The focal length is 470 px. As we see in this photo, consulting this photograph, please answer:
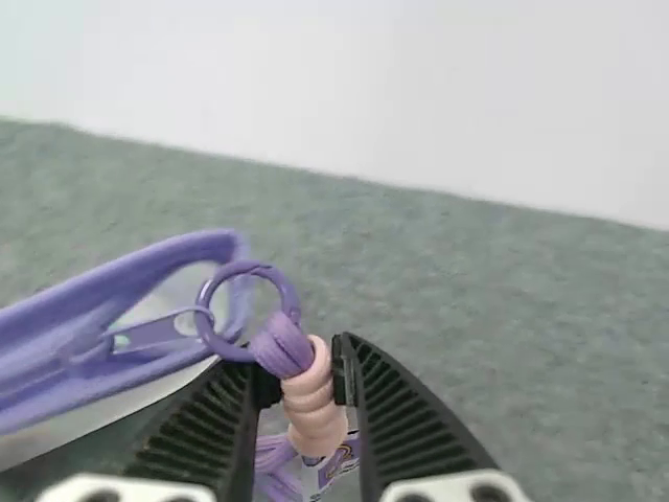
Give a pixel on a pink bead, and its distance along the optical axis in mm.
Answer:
(309, 394), 120 mm

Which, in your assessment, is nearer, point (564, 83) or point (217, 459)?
point (217, 459)

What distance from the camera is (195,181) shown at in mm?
472

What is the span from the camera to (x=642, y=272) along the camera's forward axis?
462 mm

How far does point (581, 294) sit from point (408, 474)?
1.304 ft

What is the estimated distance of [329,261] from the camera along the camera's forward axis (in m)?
0.41

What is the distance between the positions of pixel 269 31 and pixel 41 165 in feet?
0.83

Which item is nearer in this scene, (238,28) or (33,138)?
(238,28)

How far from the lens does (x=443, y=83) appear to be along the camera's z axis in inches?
17.90

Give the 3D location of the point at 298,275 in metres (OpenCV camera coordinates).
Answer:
(-0.038, 0.020, 0.390)

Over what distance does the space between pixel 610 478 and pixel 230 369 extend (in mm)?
288

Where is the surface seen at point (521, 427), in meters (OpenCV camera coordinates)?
(0.116, 0.116, 0.311)

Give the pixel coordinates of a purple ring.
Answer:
(248, 305)

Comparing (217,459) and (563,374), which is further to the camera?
(563,374)

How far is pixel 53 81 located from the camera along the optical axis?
1.577 feet

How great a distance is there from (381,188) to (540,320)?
8.33 inches

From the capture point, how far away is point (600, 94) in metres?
0.45

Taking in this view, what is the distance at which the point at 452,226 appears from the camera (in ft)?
1.56

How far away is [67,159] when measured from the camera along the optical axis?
46.9 cm
